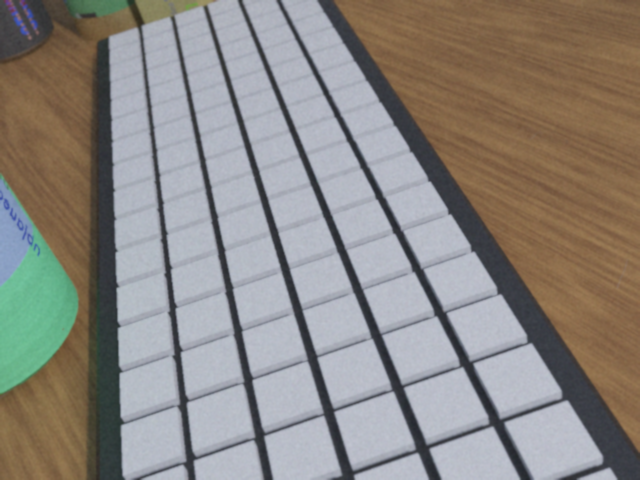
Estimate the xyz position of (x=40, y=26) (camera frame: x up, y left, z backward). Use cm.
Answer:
(13.2, 17.3, -44.9)

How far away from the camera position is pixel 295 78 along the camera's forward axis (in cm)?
31.9

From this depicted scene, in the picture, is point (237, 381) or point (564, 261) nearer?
point (237, 381)

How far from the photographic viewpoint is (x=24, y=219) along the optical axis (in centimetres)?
23.4

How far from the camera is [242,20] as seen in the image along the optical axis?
1.234 ft

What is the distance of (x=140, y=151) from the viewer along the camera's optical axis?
304mm

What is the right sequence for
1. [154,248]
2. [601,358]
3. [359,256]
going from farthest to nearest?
[154,248], [359,256], [601,358]

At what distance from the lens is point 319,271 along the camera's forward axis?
0.226 m

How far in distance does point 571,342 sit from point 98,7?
342mm

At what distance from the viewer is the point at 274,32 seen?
35.7 centimetres

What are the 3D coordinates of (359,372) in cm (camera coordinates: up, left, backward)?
(-3.5, -1.1, -19.4)

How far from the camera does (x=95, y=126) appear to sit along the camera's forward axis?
1.197 feet

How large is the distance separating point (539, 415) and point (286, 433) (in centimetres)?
6.3

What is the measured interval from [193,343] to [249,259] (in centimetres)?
3.5

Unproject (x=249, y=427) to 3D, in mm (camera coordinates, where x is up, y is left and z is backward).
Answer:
(-49, 18, -189)

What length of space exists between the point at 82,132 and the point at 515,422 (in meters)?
0.270

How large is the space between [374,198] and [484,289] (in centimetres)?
5.9

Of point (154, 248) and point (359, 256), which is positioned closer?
point (359, 256)

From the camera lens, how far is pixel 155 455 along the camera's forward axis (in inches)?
7.47

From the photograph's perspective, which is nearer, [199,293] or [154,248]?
[199,293]

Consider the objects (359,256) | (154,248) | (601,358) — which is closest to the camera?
(601,358)

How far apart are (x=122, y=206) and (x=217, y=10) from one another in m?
0.162

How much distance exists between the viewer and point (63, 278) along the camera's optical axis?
252 mm
